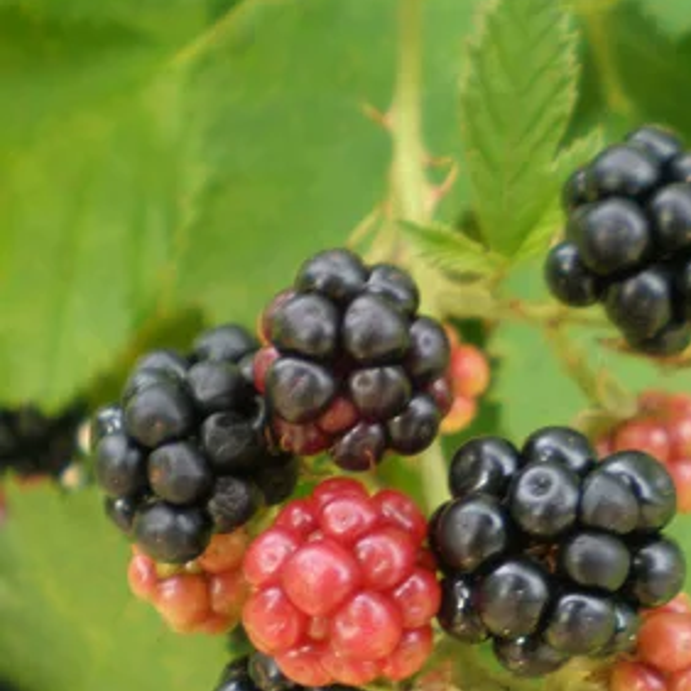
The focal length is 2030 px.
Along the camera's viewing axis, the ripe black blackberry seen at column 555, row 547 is 0.167 meters out.
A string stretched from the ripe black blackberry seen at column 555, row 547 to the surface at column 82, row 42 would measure 0.113 meters.
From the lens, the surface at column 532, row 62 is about 0.179 meters away.
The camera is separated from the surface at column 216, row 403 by 0.173 meters.
